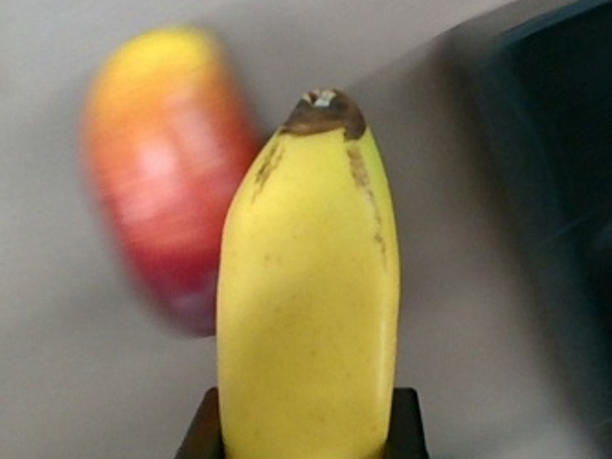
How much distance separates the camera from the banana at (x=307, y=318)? 14 cm.
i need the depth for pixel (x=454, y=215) 33 cm.
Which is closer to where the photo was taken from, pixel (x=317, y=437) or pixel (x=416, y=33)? Pixel (x=317, y=437).
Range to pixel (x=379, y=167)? 15 cm.
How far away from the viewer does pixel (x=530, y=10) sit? 30 cm.
